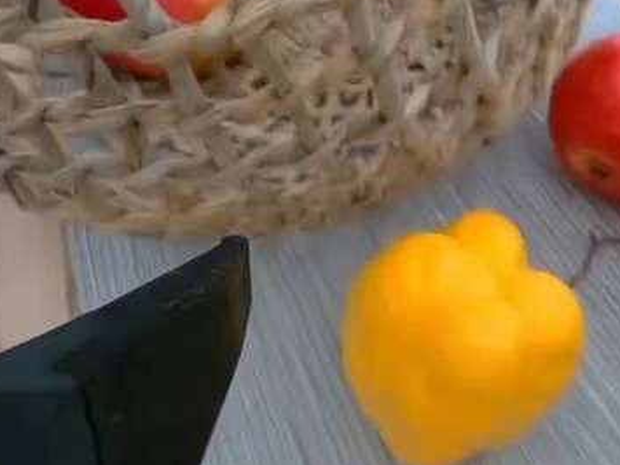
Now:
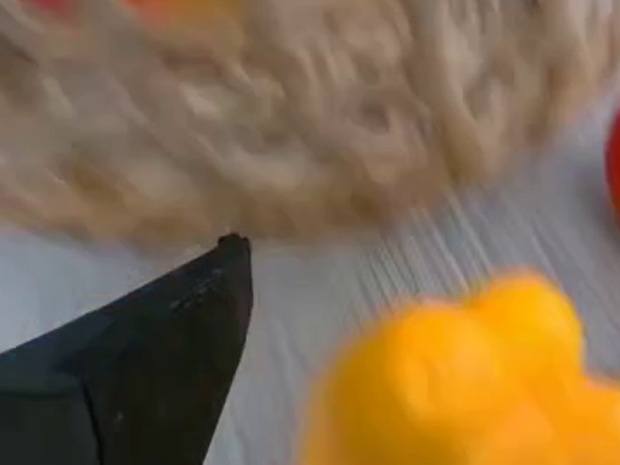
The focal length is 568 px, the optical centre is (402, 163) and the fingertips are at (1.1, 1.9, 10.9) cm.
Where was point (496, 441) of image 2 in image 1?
[468, 311]
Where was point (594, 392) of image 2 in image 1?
[534, 277]
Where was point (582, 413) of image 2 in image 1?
[525, 293]
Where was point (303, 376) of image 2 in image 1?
[335, 303]
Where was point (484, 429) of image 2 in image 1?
[460, 304]
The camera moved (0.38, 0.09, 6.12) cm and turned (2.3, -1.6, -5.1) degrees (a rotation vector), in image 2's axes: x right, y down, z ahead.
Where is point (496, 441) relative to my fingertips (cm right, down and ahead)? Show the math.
Same point in image 1: (468, 311)
Lens distortion: small
Corrected for the turn = (468, 311) rotated by (-2.3, 1.6, 5.1) degrees = (470, 342)
Parallax in y = 342 - 441 = -99 px
Pixels from centre = 342 - 163 = 179 px
Depth = (focal length * move down - pixels from centre * move ahead) / parallax = (568 * 0.09 - 179 * 6.12) / (-99) = (51.12 - 1095.48) / (-99) = -1044.36 / (-99) = 10.5 cm
Right of the camera = (x - centre x) * depth / focal length = (496 - 402) * 10.5 / 568 = 1.7 cm
Down from the camera = (y - centre y) * depth / focal length = (441 - 163) * 10.5 / 568 = 5.1 cm
Offset = (right, down, depth) - fingertips = (1.7, 5.1, 10.5) - (1.1, 1.9, 10.9) = (0.6, 3.2, -0.4) cm
Between the fingers? no
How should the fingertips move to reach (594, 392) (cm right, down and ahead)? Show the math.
Same point in image 1: (534, 277)
Lens distortion: small
Corrected for the turn = (534, 277) rotated by (-2.3, 1.6, 5.1) degrees = (540, 314)
Parallax in y = 314 - 392 = -78 px
Pixels from centre = 314 - 163 = 151 px
Depth = (focal length * move down - pixels from centre * move ahead) / parallax = (568 * 0.09 - 151 * 6.12) / (-78) = (51.12 - 924.12) / (-78) = -873 / (-78) = 11.2 cm
Right of the camera = (x - centre x) * depth / focal length = (594 - 402) * 11.2 / 568 = 3.8 cm
Down from the camera = (y - centre y) * depth / focal length = (392 - 163) * 11.2 / 568 = 4.5 cm
Offset = (right, down, depth) - fingertips = (3.8, 4.5, 11.2) - (1.1, 1.9, 10.9) = (2.7, 2.6, 0.3) cm
Between the fingers? no
